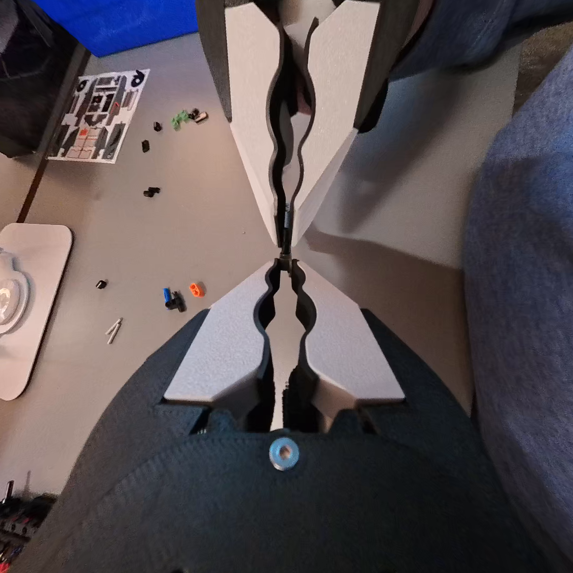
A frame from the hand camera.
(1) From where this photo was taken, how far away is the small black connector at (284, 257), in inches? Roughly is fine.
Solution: 6 in, roughly.
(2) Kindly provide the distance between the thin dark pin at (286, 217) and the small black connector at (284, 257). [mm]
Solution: It comes to 24 mm.
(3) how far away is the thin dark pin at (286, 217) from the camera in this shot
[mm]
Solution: Approximately 138 mm.
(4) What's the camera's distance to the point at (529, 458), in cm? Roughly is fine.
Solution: It's 13 cm away.
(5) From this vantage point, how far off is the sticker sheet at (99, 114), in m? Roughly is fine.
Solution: About 0.36 m from the camera.
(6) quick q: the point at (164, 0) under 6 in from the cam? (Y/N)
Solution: N.
